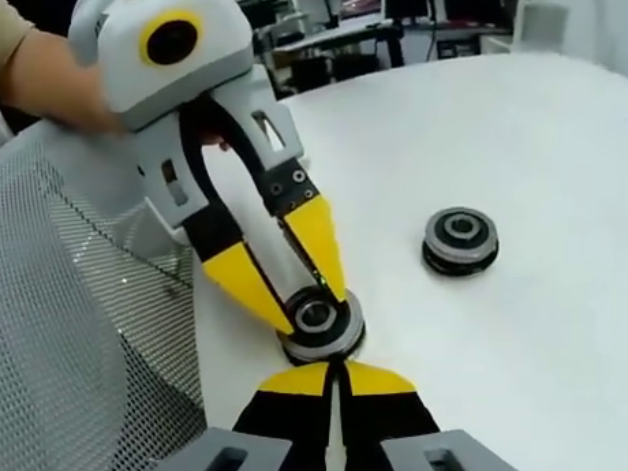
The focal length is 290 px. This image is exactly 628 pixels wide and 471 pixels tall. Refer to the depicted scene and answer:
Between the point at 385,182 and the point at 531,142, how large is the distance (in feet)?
0.552

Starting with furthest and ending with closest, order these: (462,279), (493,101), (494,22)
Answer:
(494,22) > (493,101) > (462,279)

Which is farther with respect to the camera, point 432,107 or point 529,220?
point 432,107

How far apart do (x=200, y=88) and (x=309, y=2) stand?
5323mm

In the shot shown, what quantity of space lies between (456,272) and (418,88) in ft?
1.263

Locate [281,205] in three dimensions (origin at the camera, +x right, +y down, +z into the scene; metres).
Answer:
(-0.014, -0.013, 0.124)

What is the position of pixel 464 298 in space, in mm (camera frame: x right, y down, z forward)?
(77, 34, 132)

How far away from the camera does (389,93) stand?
41.1 centimetres

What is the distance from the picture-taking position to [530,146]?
21.4cm

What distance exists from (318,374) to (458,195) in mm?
163

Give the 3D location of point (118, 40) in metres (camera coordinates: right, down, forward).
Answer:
(-0.077, -0.071, 0.071)

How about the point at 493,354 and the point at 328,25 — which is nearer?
the point at 493,354

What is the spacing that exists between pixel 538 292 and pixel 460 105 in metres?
0.298

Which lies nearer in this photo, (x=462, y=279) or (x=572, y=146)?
(x=462, y=279)

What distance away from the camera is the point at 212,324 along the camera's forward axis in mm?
163

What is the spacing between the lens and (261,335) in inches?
5.90

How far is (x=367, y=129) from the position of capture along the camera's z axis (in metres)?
0.316

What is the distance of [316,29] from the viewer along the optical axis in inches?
159.70

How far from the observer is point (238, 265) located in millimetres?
118

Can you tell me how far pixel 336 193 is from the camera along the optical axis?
231 mm

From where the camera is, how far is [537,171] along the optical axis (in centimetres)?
18.6

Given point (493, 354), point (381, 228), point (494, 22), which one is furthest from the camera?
point (494, 22)

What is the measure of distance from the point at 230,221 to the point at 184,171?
0.032 m
